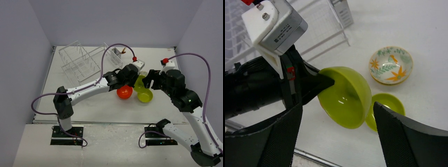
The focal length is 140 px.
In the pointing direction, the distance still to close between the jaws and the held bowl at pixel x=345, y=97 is 7.6 centimeters.
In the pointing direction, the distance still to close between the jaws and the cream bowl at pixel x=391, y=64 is 24.7 centimeters.
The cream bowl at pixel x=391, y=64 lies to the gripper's right.
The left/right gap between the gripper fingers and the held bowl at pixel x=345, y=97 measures 1.3 centimeters to the right.
